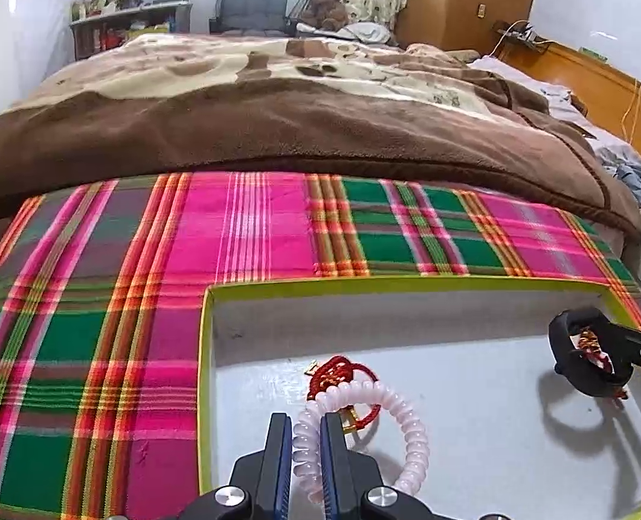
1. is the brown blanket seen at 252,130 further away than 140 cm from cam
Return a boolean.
False
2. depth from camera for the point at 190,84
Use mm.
658 mm
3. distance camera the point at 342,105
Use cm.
70.2 cm
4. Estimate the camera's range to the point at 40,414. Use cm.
12.9 cm
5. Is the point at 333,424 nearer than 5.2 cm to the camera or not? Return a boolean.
False
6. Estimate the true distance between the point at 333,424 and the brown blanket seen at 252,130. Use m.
0.557 m
